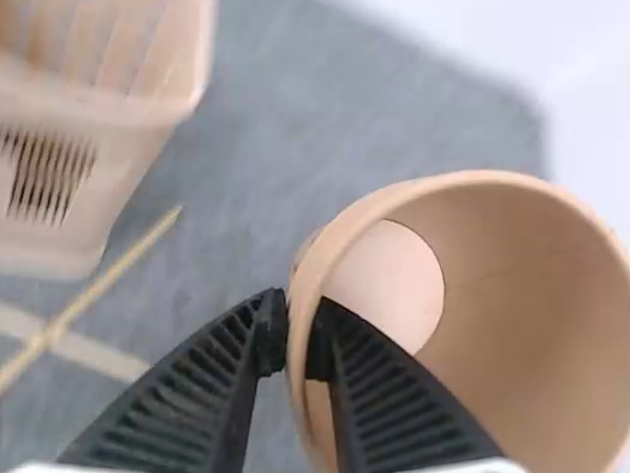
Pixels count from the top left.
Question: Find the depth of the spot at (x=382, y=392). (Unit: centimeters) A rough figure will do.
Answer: 10 centimeters

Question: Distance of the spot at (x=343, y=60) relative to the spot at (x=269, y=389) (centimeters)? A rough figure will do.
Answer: 30 centimeters

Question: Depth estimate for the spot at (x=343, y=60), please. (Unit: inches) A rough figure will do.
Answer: 19 inches

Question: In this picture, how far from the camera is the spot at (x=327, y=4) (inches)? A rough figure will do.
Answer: 20 inches

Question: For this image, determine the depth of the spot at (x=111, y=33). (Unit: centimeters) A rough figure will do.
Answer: 24 centimeters

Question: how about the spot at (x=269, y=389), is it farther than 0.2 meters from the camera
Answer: Yes

